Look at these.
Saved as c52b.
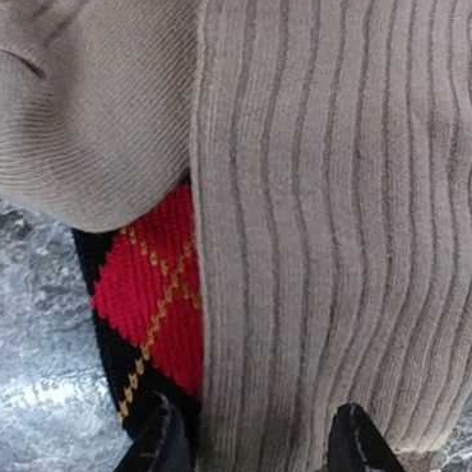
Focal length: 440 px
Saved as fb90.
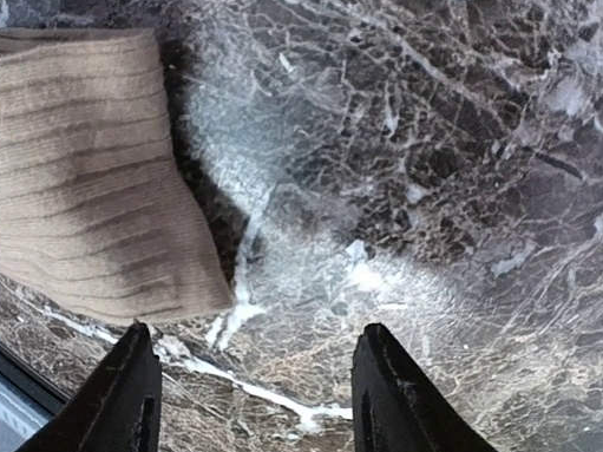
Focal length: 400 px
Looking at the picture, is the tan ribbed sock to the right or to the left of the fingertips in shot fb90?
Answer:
Left.
